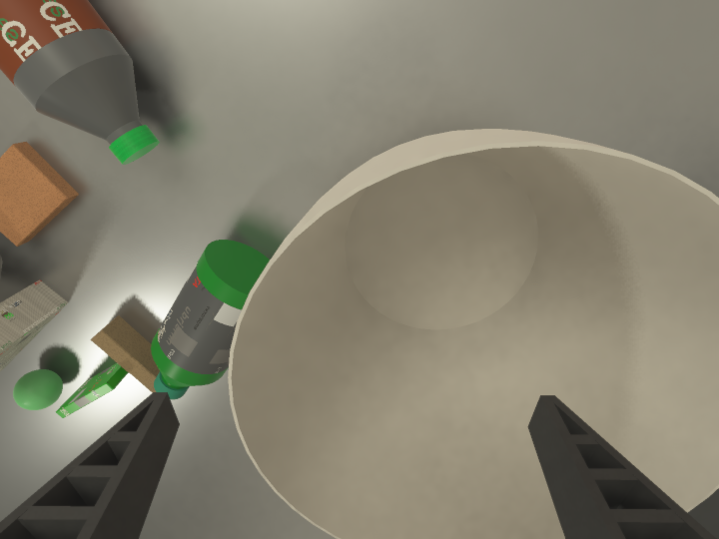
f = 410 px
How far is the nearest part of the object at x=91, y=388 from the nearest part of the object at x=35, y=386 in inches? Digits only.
0.6
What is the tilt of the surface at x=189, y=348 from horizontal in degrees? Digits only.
4
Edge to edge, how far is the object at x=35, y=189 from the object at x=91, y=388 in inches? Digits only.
5.4
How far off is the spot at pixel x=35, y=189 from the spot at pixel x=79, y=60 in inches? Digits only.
5.5
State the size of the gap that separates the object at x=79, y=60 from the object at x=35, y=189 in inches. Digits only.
2.4
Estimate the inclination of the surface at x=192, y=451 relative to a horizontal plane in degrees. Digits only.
0
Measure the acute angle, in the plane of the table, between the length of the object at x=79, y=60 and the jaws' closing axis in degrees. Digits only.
57
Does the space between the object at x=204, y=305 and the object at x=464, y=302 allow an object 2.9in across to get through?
no
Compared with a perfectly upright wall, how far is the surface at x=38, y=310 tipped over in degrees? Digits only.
0
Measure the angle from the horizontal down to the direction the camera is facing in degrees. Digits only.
65
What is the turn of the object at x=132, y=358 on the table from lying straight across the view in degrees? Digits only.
53
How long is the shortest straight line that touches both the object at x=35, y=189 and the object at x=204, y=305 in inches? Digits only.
4.5
